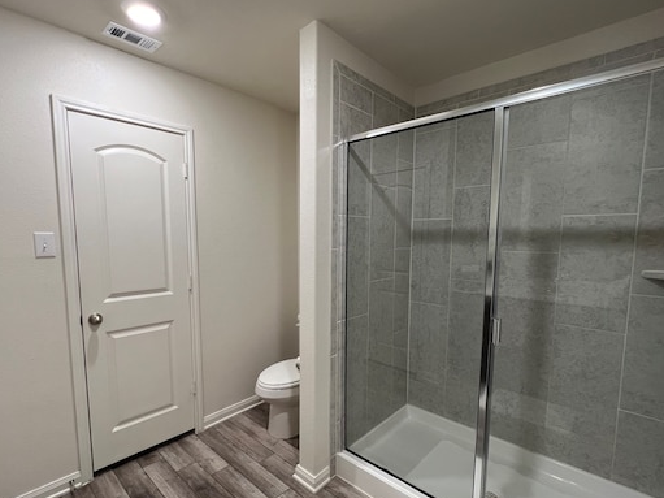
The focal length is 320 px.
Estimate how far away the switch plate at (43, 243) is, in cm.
157.6
